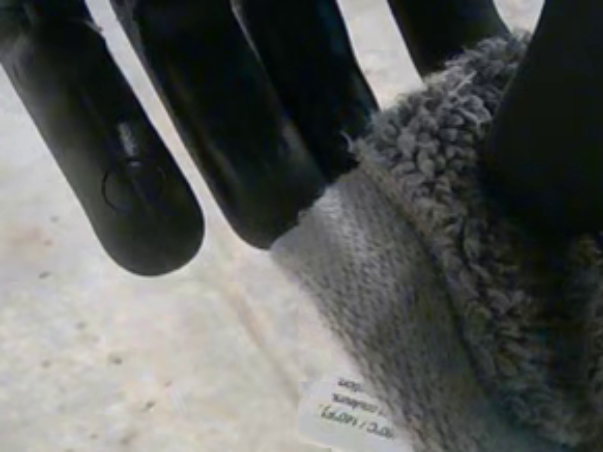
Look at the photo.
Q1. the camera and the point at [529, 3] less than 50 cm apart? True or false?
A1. False

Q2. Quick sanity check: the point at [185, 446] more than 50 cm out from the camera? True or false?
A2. True

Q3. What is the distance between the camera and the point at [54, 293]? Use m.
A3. 0.904 m

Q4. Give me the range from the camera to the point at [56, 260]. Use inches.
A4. 36.5 in

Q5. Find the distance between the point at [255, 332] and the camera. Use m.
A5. 0.871 m

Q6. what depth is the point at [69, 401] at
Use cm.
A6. 83.6 cm

